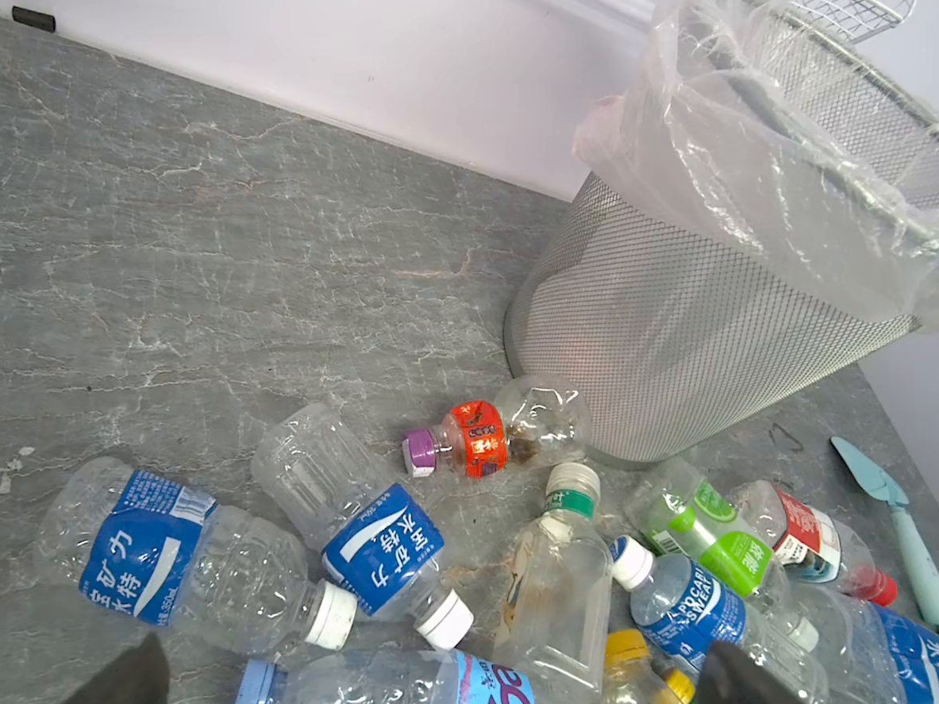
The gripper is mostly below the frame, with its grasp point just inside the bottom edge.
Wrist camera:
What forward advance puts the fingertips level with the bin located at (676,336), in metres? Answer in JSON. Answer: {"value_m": 0.28}
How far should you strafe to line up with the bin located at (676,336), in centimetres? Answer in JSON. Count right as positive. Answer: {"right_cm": 18}
